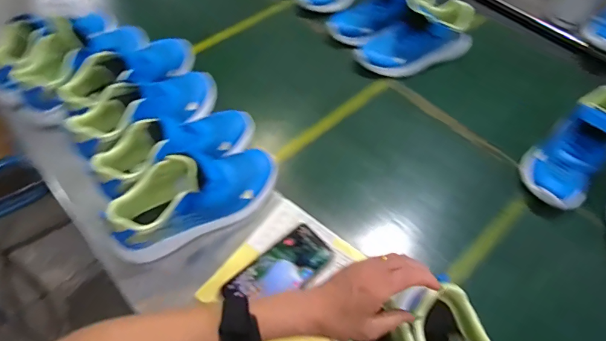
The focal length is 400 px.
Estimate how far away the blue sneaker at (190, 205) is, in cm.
58.3
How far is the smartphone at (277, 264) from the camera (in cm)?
57.2
